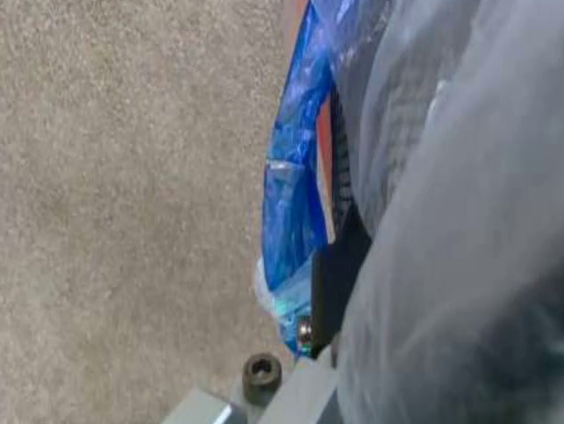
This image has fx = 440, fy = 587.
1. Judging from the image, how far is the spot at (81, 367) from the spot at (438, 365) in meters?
0.332
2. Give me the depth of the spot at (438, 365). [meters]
0.062
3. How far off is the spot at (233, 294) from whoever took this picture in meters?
0.367
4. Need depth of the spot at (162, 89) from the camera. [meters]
0.332
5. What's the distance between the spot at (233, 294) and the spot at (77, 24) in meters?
0.184
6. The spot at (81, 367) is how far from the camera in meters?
0.338
